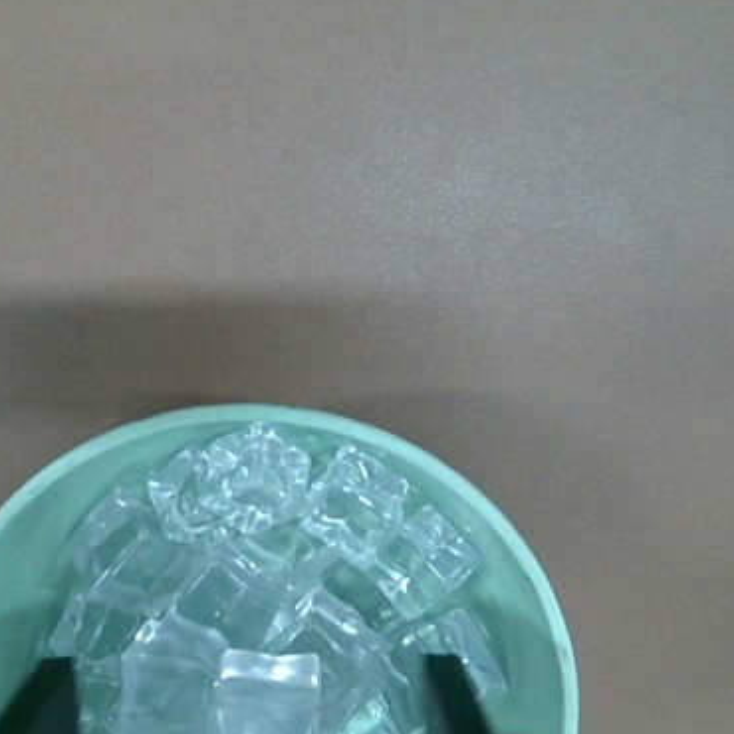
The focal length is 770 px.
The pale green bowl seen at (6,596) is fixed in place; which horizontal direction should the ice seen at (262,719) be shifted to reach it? left
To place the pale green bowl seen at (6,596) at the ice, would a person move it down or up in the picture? down
